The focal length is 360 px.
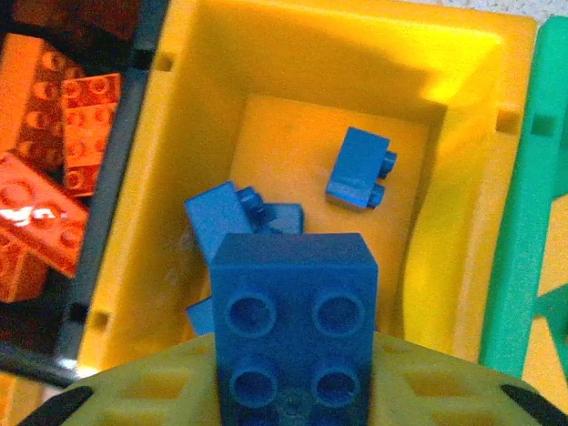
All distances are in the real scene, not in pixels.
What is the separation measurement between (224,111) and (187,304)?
93 mm

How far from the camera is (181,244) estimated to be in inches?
5.91

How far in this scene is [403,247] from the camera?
0.180 metres

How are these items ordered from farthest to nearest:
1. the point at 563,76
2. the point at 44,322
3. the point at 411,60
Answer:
the point at 44,322, the point at 411,60, the point at 563,76

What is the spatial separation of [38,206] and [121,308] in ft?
0.306

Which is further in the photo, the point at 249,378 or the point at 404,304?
the point at 404,304

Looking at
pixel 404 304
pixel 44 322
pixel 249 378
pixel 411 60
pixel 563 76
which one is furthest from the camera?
pixel 44 322

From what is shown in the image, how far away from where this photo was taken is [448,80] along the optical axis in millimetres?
135

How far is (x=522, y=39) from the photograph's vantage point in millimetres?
108

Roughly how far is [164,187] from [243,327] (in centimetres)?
7.6

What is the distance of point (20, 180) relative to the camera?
0.168 meters

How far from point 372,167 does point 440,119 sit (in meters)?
0.044

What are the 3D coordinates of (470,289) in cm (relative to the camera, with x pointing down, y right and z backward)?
(2.3, 5.5, -10.4)

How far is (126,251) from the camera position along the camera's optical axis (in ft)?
0.382

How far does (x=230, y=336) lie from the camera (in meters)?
0.069

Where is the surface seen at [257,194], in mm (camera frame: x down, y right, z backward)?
(-7, -10, -133)

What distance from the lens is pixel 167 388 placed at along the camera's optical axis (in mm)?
70

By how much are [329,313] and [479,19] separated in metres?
0.104

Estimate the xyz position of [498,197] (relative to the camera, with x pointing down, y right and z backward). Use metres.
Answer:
(-0.005, 0.064, -0.105)

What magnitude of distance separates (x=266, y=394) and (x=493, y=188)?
87 millimetres

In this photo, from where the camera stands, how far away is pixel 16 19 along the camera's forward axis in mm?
175

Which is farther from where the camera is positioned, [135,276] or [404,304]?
[404,304]
